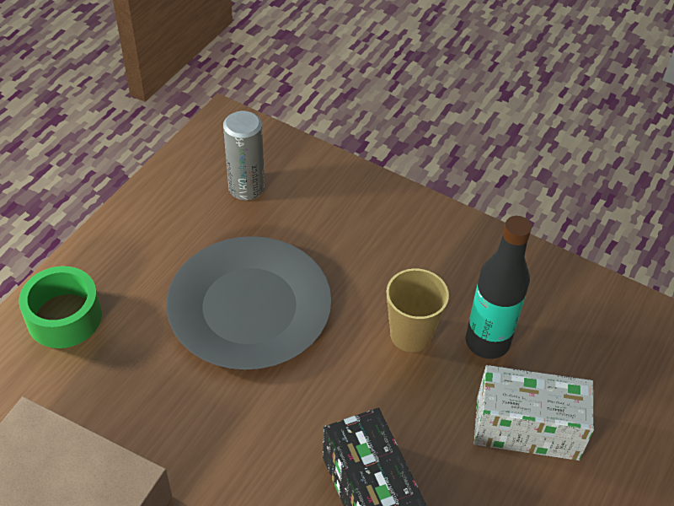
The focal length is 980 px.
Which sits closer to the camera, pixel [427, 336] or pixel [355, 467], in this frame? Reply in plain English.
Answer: Pixel [355, 467] is nearer the lens.
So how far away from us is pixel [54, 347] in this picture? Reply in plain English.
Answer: It's roughly 4.1 feet from the lens.
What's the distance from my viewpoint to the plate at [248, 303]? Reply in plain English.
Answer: That's 4.3 feet.
